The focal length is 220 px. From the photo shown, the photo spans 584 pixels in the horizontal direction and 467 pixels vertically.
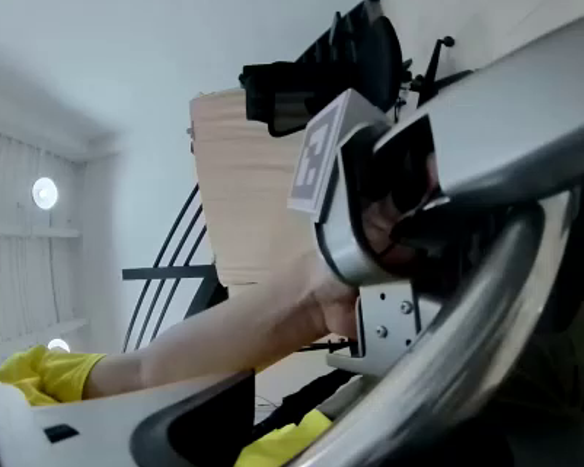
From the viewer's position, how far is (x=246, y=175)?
5.914 ft

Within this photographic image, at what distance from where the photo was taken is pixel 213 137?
1648 mm

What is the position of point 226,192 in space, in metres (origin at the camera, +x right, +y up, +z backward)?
(-0.554, 0.350, -1.865)

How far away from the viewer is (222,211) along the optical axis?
6.367 ft

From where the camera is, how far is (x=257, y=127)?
1.629 m

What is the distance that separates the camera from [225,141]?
5.469 feet

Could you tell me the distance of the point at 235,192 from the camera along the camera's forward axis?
6.119ft

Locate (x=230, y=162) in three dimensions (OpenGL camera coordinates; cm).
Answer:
(-48.8, 57.2, -174.4)

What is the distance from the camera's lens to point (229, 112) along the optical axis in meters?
1.568

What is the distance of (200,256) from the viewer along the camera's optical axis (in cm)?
229.3

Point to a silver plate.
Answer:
(392,323)
